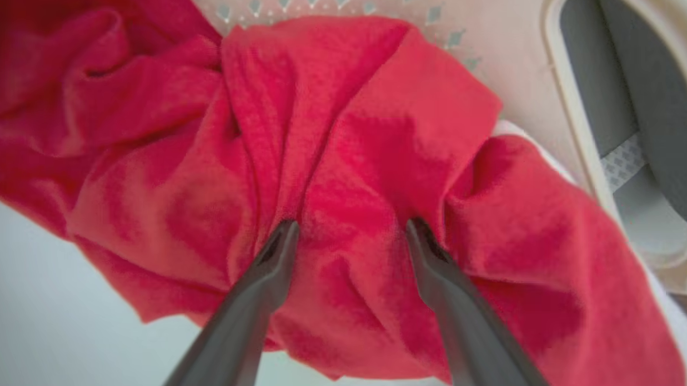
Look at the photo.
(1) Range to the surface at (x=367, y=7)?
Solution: 4.8 in
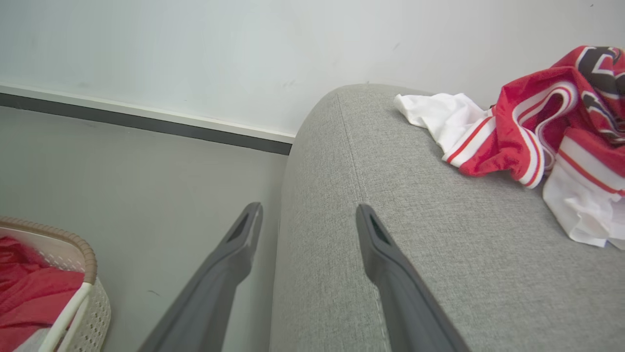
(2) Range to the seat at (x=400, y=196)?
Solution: 6.9 in
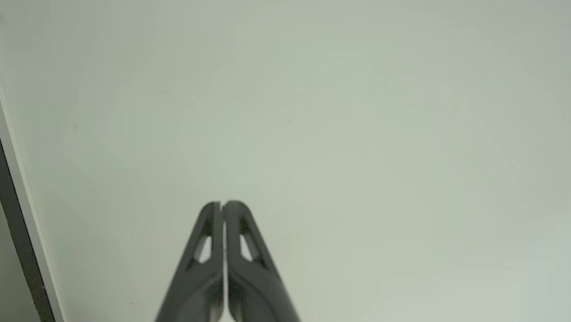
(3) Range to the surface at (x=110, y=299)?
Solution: 34.3 in
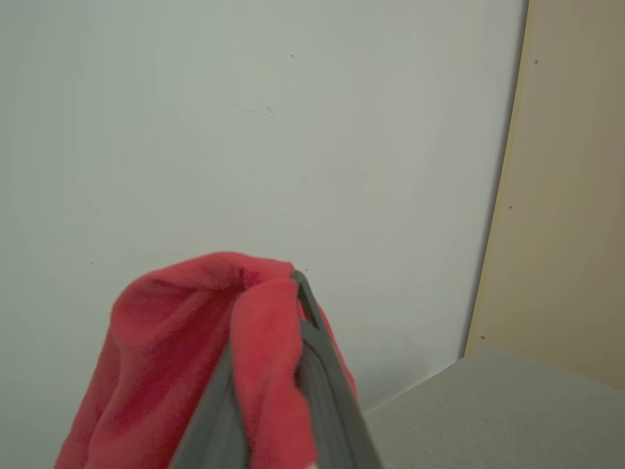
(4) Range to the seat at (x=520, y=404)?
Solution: 19.5 in
